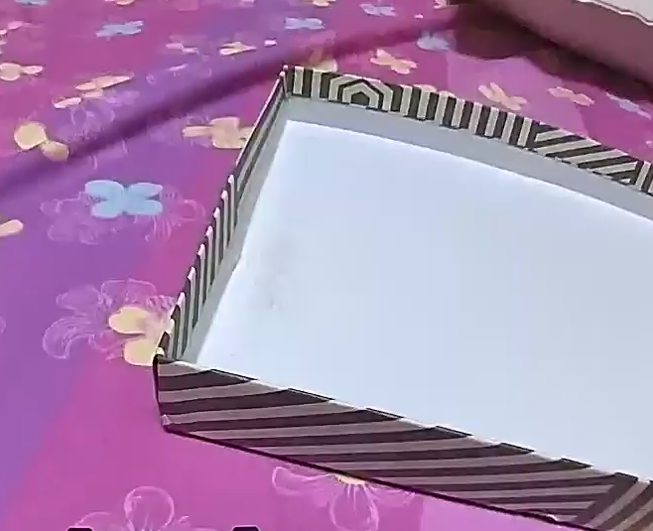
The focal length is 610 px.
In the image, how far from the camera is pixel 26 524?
0.517 ft

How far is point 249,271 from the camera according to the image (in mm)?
256

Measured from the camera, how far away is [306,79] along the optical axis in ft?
1.132

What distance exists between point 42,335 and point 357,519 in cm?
13.6

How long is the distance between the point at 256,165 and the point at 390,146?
0.102m

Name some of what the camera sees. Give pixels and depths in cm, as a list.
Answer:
- striped box (513, 464): 16.9 cm

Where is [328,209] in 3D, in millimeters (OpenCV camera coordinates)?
(2, -27, 298)

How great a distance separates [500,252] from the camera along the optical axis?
29.7cm

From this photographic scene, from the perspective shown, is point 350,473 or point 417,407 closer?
point 350,473

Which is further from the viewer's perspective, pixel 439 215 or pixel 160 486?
pixel 439 215

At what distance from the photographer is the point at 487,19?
0.601 metres

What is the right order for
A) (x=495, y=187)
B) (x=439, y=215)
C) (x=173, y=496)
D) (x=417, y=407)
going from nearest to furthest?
(x=173, y=496), (x=417, y=407), (x=439, y=215), (x=495, y=187)

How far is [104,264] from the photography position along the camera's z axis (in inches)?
9.83

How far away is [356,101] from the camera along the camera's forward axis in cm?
35.0

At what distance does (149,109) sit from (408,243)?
164 millimetres

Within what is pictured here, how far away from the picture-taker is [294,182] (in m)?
0.311

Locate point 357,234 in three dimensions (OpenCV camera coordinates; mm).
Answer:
(15, -15, 286)

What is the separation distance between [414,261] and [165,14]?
367 millimetres
